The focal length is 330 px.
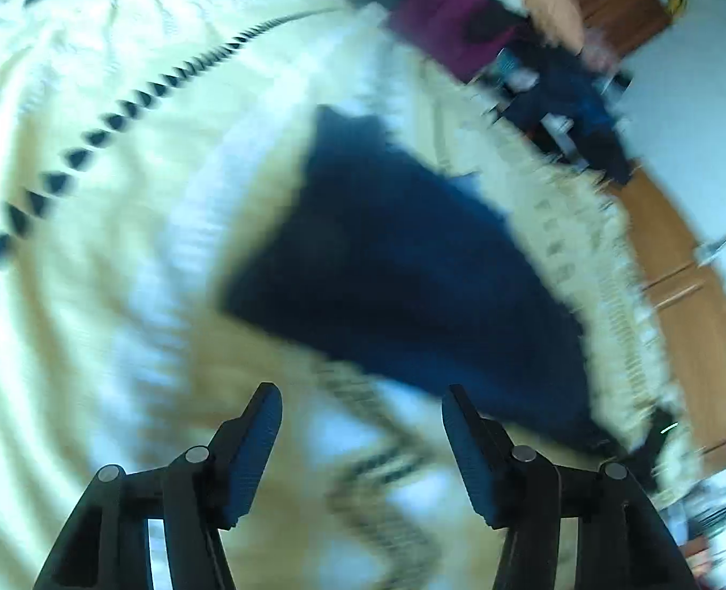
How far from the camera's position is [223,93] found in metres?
0.230

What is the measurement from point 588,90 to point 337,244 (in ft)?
6.007

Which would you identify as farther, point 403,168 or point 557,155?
point 557,155

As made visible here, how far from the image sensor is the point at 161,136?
0.562 feet

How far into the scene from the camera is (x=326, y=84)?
0.340 m

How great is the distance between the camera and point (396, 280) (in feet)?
0.822

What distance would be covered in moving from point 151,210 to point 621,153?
193.7 cm

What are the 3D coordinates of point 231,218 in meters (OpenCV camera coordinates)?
(-0.078, -0.046, 0.181)

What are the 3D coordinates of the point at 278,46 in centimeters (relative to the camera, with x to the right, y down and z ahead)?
(-10.9, -31.9, 32.4)

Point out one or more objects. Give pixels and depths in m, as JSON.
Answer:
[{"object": "bedspread", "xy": [100, 216], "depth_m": 0.125}]

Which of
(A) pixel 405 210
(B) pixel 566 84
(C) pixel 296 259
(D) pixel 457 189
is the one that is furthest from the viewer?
(B) pixel 566 84

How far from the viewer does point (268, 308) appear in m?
0.173

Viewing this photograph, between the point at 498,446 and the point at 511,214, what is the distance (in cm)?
54.4

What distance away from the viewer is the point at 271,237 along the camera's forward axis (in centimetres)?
19.5

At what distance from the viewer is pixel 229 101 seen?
0.230m

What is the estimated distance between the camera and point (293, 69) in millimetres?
315

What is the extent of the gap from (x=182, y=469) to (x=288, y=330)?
0.117 meters

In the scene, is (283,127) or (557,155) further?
(557,155)
